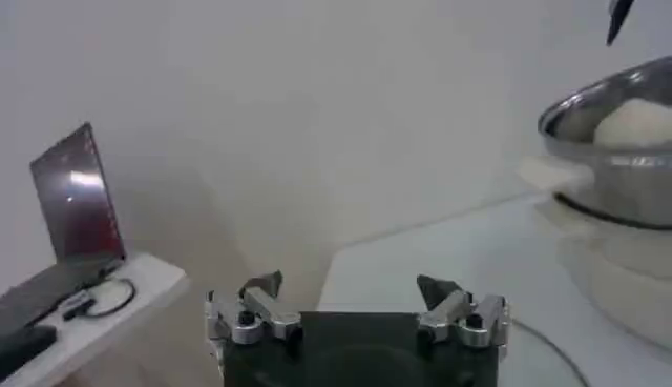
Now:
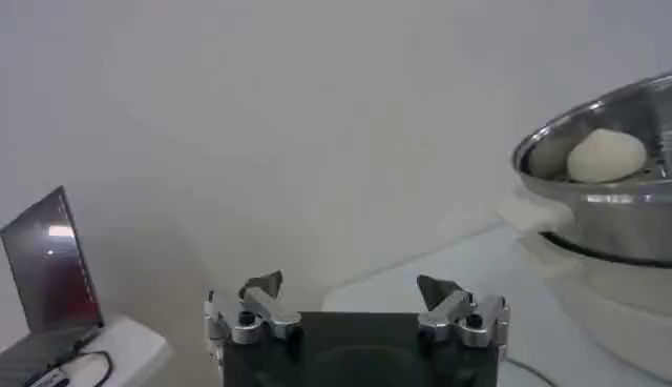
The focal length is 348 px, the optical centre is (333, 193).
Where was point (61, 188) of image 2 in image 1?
[88, 125]
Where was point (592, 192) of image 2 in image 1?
[617, 154]
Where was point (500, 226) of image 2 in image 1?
[515, 199]
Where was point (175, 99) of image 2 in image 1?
[202, 45]
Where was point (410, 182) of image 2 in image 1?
[429, 147]
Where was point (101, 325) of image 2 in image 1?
[123, 258]
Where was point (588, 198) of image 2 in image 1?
[612, 159]
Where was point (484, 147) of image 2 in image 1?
[509, 117]
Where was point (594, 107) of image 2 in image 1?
[632, 77]
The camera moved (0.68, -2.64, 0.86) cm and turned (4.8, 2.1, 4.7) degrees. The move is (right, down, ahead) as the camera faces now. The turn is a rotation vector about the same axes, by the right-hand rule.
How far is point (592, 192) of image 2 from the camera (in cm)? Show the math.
Match in image 1: (617, 154)
Lens distortion: small
Corrected for the turn = (617, 154) rotated by (-4.8, -2.1, -4.7) degrees = (591, 162)
Parallax in y = 162 - 192 = -30 px
Pixels from centre = 162 - 193 = -31 px
Depth = (focal length · move down - pixels from centre · move ahead) / parallax = (348 · (-2.64) - (-31) · 0.86) / (-30) = (-918.72 - (-26.66)) / (-30) = -892.06 / (-30) = 29.7 cm
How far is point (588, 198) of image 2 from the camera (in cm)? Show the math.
Match in image 1: (612, 159)
Lens distortion: small
Corrected for the turn = (612, 159) rotated by (-4.8, -2.1, -4.7) degrees = (587, 167)
Parallax in y = 167 - 198 = -31 px
Pixels from centre = 167 - 193 = -26 px
Depth = (focal length · move down - pixels from centre · move ahead) / parallax = (348 · (-2.64) - (-26) · 0.86) / (-31) = (-918.72 - (-22.36)) / (-31) = -896.36 / (-31) = 28.9 cm
